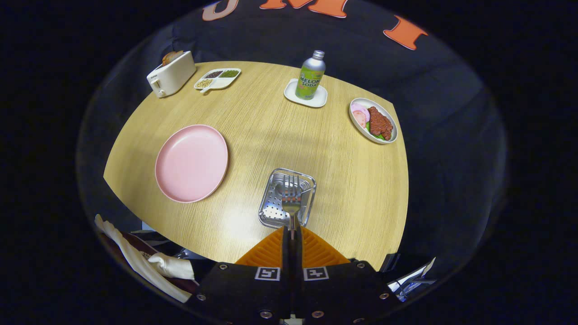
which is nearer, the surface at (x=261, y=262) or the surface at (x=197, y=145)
surface at (x=261, y=262)
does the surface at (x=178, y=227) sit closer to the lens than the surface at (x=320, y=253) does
nope
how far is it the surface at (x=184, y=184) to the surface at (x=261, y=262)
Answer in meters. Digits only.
0.303
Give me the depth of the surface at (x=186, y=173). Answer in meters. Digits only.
0.284
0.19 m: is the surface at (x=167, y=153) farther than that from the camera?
yep
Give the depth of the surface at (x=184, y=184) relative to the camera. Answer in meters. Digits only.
0.274
